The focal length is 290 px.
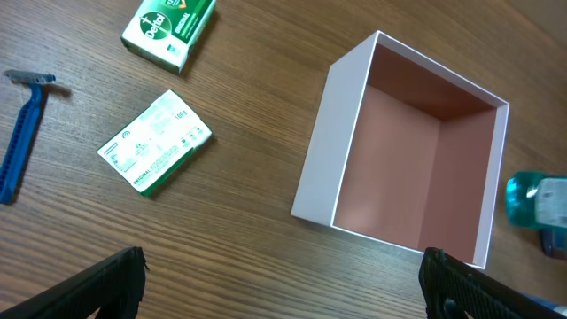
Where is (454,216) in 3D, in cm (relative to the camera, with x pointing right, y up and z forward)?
(20.5, -6.8, 34.3)

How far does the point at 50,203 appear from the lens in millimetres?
249

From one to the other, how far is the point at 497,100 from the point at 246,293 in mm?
352

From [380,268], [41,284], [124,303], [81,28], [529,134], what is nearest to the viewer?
[124,303]

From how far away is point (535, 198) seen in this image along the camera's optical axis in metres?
0.37

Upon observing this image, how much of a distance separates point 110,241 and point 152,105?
0.429ft

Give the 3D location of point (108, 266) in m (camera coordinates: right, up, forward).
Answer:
(-0.047, -0.029, 0.077)

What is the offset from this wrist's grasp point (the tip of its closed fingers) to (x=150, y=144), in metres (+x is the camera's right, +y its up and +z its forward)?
(-0.118, 0.047, 0.160)

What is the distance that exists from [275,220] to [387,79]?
0.700 ft

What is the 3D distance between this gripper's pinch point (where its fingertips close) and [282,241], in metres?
0.23

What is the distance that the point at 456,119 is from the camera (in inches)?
15.22

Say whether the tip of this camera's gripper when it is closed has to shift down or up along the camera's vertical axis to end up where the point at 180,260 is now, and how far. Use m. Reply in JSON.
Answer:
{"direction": "down", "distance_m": 0.064}

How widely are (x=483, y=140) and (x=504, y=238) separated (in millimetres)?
205

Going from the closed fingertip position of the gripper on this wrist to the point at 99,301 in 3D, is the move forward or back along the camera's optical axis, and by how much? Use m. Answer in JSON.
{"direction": "back", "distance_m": 0.022}

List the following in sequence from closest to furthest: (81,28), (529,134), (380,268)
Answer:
(81,28), (380,268), (529,134)

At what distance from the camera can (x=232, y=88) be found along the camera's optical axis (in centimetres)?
31.3

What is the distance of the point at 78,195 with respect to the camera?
0.842ft

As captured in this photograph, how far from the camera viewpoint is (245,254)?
0.30 meters

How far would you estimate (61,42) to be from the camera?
262 mm

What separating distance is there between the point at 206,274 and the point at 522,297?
0.28 meters

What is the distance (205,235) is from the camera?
291 mm

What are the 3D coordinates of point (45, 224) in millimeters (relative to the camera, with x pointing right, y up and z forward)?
(-207, -56, 247)

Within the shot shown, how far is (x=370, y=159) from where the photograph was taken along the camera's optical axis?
14.34 inches

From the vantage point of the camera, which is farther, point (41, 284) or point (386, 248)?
point (386, 248)

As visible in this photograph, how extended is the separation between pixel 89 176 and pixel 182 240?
0.10 meters

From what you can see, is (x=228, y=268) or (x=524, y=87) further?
(x=524, y=87)
